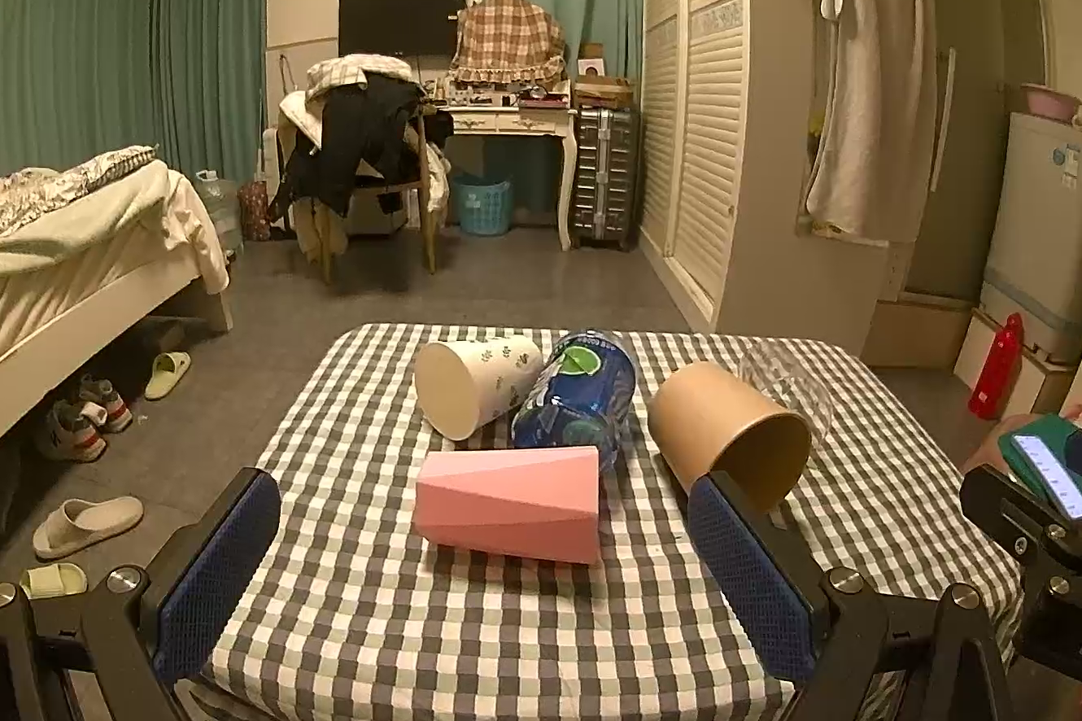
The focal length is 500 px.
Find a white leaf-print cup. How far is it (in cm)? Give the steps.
Position in the image: (473, 382)
Edge pixels: (477, 341), (484, 425)
Size in the image = √((484 − 477)² + (425 − 341)²) = 84 px
True size ≈ 5.9 cm
Depth = focal length × true size ÷ size in the image = 500 × 5.9 ÷ 84 = 35.1 cm
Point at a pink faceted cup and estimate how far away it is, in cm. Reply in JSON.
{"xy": [512, 504], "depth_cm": 24.0}
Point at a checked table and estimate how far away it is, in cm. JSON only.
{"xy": [502, 654], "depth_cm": 20.4}
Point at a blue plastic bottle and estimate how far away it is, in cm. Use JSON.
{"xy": [579, 398], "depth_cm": 30.3}
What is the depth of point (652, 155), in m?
2.307
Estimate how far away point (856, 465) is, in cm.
31.4
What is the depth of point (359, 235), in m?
2.596
